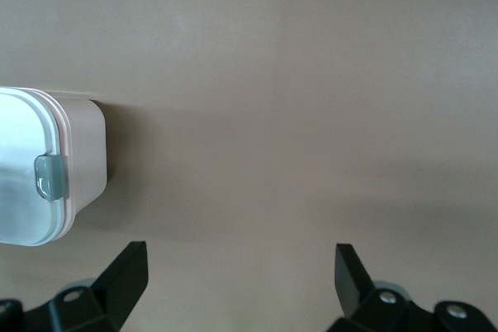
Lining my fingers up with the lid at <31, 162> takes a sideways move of 32 centimeters left.
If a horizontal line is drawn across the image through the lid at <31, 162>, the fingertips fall below it.
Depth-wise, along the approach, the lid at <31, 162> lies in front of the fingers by 29 centimeters.
